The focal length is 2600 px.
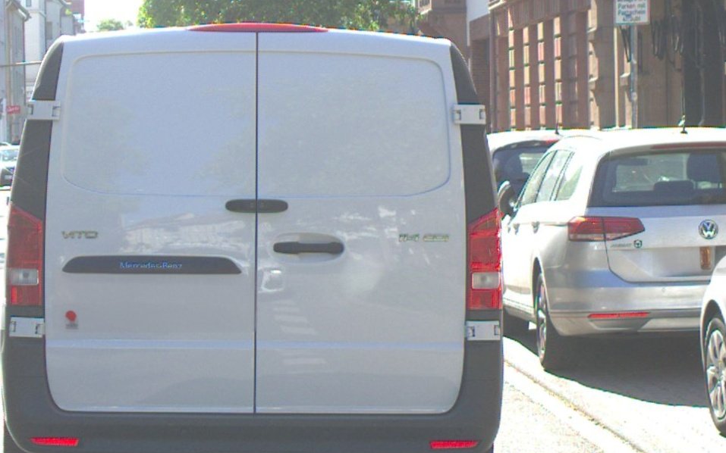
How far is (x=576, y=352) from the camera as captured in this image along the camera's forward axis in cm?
1604

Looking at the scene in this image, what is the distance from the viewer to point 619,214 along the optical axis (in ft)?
50.9

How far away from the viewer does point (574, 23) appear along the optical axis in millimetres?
46576

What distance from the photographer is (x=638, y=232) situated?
15.4 m

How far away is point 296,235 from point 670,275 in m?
6.52

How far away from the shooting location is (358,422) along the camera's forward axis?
919 centimetres

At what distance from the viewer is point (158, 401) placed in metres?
9.17

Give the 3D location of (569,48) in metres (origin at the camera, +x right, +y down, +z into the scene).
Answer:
(3.68, -3.17, 46.62)

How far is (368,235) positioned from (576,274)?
6.70m

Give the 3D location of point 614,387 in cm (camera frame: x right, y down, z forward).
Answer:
(148, 94, 1542)

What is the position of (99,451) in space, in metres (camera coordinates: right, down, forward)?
(-0.94, 0.80, 9.22)

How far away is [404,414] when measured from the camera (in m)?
9.25

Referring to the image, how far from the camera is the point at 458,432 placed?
30.1 feet

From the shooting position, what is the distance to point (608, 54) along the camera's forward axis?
144ft
